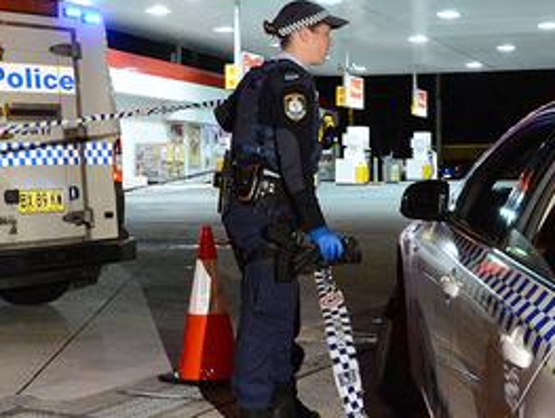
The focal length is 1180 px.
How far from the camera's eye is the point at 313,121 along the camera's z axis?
462cm

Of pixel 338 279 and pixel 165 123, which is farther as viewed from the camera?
pixel 165 123

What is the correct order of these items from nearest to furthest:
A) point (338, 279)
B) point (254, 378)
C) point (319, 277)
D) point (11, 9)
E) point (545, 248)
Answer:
point (545, 248) → point (254, 378) → point (319, 277) → point (11, 9) → point (338, 279)

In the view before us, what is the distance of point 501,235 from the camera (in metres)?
3.67

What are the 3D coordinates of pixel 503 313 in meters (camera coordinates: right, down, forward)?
(0.56, 0.26, 3.02)

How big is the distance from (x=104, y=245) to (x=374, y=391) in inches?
107

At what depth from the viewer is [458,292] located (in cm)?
366

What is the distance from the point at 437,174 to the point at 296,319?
108 feet

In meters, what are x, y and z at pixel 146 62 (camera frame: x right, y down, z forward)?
(-3.10, -3.49, 27.90)

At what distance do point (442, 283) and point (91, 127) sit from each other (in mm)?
4515

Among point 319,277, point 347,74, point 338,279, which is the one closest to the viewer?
point 319,277

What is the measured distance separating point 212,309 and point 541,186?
277 centimetres

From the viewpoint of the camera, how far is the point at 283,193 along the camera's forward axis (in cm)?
468

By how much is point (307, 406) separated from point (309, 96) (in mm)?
1701

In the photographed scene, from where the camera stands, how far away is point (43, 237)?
7511 millimetres

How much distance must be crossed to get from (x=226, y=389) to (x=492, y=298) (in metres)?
2.85

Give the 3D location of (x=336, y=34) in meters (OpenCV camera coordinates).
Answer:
(1.37, -4.13, 28.54)

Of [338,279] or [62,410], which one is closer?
[62,410]

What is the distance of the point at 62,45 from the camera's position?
789 centimetres

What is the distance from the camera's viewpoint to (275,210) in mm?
4698

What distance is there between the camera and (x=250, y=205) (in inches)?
184

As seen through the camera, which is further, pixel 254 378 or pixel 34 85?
pixel 34 85

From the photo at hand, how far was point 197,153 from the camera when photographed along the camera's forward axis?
37397mm
